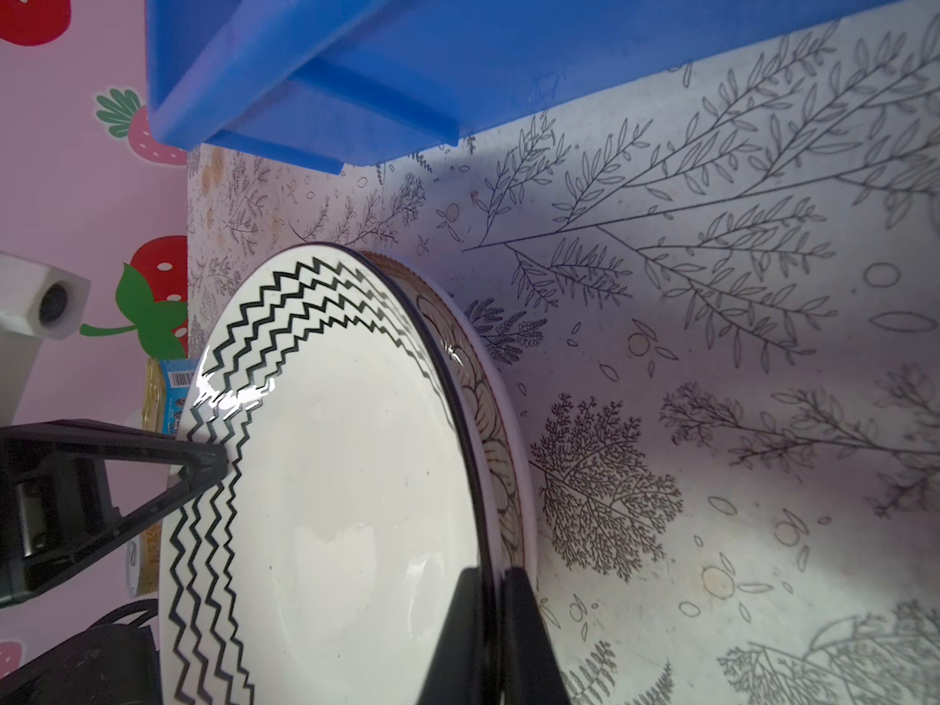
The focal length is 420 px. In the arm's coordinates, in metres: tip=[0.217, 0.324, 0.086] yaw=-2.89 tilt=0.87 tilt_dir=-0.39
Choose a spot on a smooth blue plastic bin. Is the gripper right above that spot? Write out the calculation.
Smooth blue plastic bin: pixel (316, 78)
Where the gripper would land: (630, 510)
Error right in the picture ≈ -0.058 m
Error up in the picture ≈ 0.127 m
Picture right, in the arm's axes = (cos(yaw), sin(yaw)) = (cos(-2.89), sin(-2.89)) = (-0.969, -0.249)
Picture up, in the arm's axes = (-sin(yaw), cos(yaw)) = (0.249, -0.969)
Move = error right * picture right + error up * picture up = -0.058 * (-0.969, -0.249) + 0.127 * (0.249, -0.969) = (0.088, -0.109) m
New position = tip + move = (0.217, 0.324) + (0.088, -0.109) = (0.305, 0.215) m
Length of the move = sqrt(0.088^2 + (-0.109)^2) = 0.140 m
Lined up (within 0.02 m)? 0.140 >= 0.02, so no
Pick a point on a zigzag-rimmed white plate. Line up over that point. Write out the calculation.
Zigzag-rimmed white plate: pixel (316, 558)
Where the gripper would land: (630, 510)
Error right in the picture ≈ -0.130 m
Error up in the picture ≈ -0.038 m
Picture right, in the arm's axes = (cos(yaw), sin(yaw)) = (cos(-2.89), sin(-2.89)) = (-0.969, -0.249)
Picture up, in the arm's axes = (-sin(yaw), cos(yaw)) = (0.249, -0.969)
Move = error right * picture right + error up * picture up = -0.130 * (-0.969, -0.249) + (-0.038) * (0.249, -0.969) = (0.117, 0.069) m
New position = tip + move = (0.217, 0.324) + (0.117, 0.069) = (0.334, 0.393) m
Length of the move = sqrt(0.117^2 + 0.069^2) = 0.136 m
Lined up before moving (within 0.02 m)? 0.136 >= 0.02, so no
